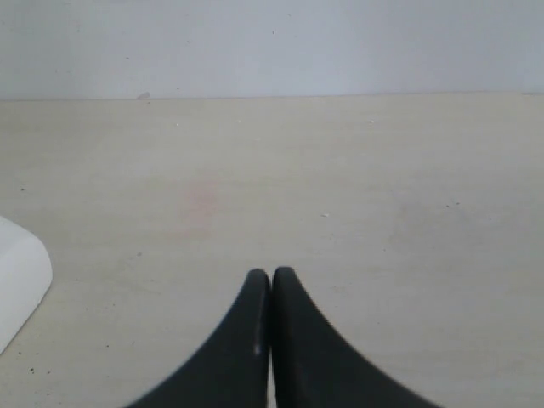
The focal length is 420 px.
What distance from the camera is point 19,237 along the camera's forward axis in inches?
12.67

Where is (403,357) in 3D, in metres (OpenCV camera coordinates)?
(0.093, 0.120, 0.296)

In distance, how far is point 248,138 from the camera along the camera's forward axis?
0.562 metres

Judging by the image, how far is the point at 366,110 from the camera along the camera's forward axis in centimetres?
61.9

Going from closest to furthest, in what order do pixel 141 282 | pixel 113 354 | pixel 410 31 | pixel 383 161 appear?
pixel 113 354
pixel 141 282
pixel 383 161
pixel 410 31

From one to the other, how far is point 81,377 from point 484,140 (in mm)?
508

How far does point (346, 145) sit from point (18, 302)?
38.7 centimetres

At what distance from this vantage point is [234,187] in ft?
1.545

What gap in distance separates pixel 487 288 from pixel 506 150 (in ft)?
0.791

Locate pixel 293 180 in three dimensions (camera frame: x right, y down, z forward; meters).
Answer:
(0.026, -0.007, 0.478)

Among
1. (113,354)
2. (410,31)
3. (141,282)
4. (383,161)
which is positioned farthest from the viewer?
(410,31)

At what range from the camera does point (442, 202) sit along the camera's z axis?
0.436 metres

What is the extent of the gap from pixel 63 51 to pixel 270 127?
349 mm

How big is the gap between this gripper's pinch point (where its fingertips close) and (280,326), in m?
0.031

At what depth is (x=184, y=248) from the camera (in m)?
0.393

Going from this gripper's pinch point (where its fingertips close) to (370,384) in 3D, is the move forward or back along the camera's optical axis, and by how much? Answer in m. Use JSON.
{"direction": "back", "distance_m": 0.056}

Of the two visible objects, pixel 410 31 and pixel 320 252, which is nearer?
pixel 320 252

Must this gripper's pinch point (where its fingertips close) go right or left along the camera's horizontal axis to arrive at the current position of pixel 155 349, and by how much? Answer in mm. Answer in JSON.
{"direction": "left", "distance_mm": 83}

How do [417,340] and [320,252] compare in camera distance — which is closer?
[417,340]

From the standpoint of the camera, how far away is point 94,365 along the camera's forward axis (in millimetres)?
299

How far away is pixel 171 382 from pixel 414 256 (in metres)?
0.342

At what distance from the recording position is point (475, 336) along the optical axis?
0.309 m

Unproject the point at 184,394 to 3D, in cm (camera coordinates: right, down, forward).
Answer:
(-1.3, 3.0, 6.2)

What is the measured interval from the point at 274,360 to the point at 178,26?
0.603 metres

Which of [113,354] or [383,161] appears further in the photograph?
[383,161]

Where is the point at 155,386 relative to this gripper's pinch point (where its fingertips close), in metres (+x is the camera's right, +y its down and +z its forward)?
(-0.077, 0.102, 0.165)

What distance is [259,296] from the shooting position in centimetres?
9.7
